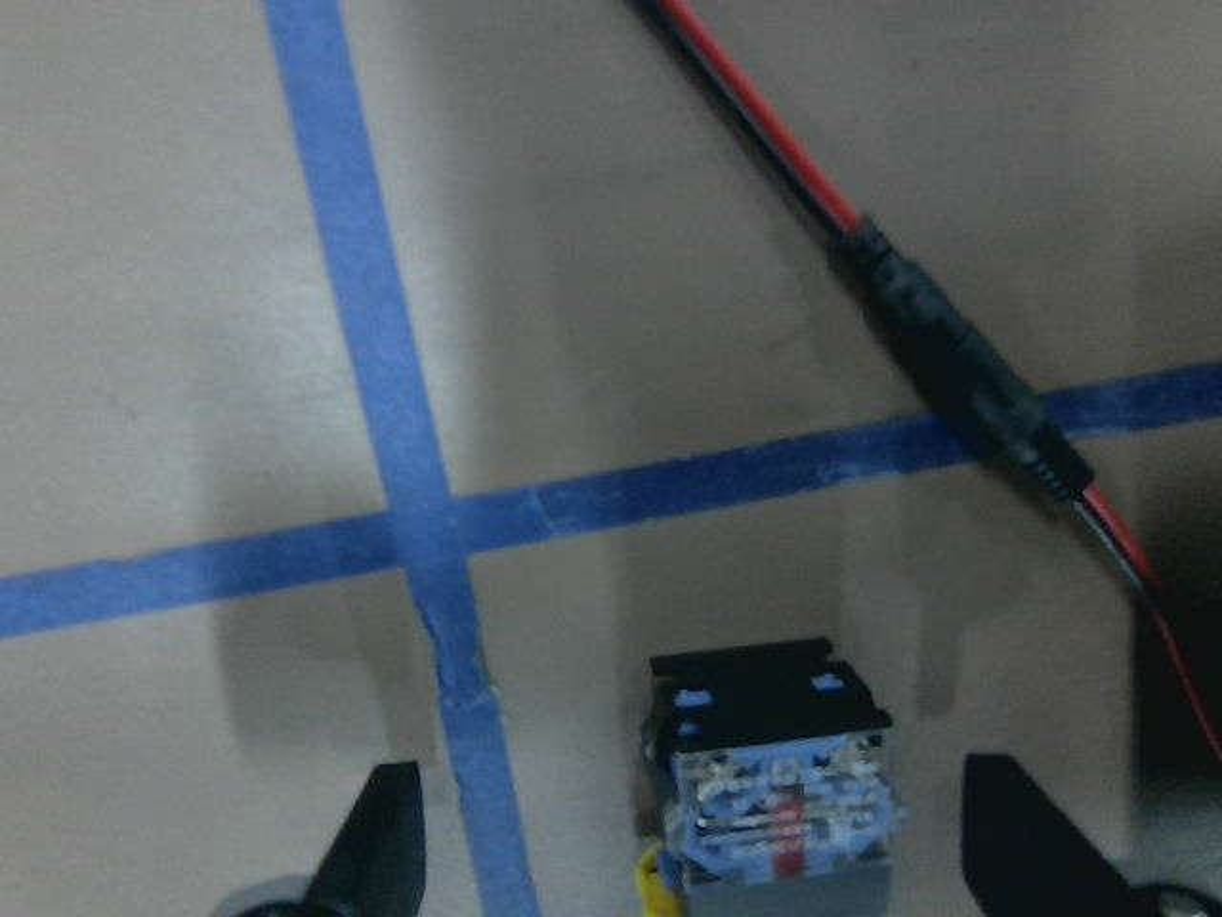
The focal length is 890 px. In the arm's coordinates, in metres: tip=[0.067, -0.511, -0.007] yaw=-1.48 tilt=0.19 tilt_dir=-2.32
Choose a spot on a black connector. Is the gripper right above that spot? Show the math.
Black connector: pixel (982, 400)
Going straight down, the gripper lands at: (685, 779)
Gap right in the picture: about 0.046 m
Gap up in the picture: about 0.068 m
Picture right, in the arm's axes = (cos(yaw), sin(yaw)) = (cos(-1.48), sin(-1.48)) = (0.091, -0.996)
Picture up, in the arm's axes = (-sin(yaw), cos(yaw)) = (0.996, 0.091)
Move = gap right * picture right + gap up * picture up = 0.046 * (0.091, -0.996) + 0.068 * (0.996, 0.091) = (0.072, -0.040) m
Target = tip + move = (0.067, -0.511) + (0.072, -0.040) = (0.139, -0.551) m
Length of the move = sqrt(0.072^2 + (-0.040)^2) = 0.082 m
Lined up (within 0.02 m)? 0.082 >= 0.02, so no
